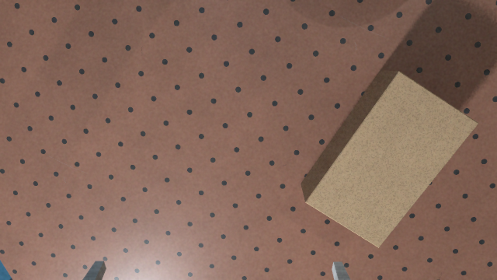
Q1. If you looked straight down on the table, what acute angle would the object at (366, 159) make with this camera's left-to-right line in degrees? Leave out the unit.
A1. 58

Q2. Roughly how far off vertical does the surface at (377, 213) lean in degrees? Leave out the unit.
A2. 90

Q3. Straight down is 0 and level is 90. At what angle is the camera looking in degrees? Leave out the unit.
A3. 13

